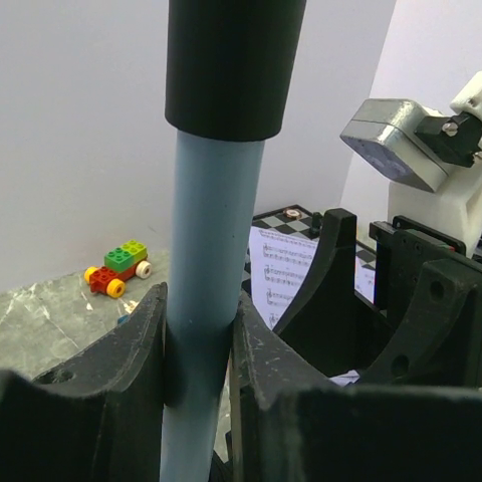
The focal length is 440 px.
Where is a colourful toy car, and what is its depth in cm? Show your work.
Location: (125, 261)
Edges: (92, 290), (146, 251)
Apparent span = √((146 - 92)² + (290 - 251)²) = 67 px
Real span ≈ 10.5 cm
Distance from the camera = focal length · real span / apparent span = 440 · 10.5 / 67 = 69.0 cm
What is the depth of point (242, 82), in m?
0.081
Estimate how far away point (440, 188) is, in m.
0.188
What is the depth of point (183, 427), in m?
0.126
